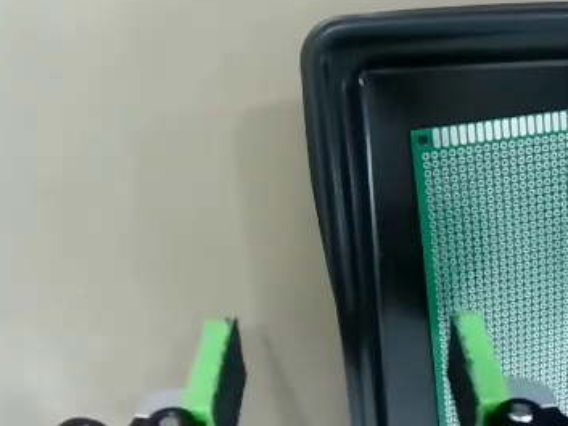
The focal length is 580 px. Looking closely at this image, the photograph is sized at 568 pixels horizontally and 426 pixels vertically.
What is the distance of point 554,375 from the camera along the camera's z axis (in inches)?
7.03

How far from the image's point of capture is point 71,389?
192 mm

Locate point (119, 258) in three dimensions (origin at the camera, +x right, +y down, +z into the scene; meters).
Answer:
(-0.051, 0.014, 0.175)

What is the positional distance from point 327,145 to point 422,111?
39 millimetres

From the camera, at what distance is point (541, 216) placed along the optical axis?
161 millimetres

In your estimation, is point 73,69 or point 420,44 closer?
point 420,44

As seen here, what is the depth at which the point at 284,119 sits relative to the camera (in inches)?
6.26

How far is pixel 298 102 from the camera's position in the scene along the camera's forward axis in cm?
15.7

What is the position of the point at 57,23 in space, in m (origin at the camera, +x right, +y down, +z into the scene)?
(-0.067, -0.053, 0.154)

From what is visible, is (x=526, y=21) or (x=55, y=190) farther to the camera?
(x=55, y=190)

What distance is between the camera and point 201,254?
173 mm

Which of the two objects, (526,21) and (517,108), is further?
(517,108)

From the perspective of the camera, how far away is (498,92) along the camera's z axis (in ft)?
0.494

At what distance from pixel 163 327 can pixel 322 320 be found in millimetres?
51

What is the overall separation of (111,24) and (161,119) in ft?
0.101

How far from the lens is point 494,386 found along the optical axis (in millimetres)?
114

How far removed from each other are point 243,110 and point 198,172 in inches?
0.88

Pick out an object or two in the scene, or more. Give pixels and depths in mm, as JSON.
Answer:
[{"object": "pale green circuit board", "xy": [547, 261], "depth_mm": 166}]
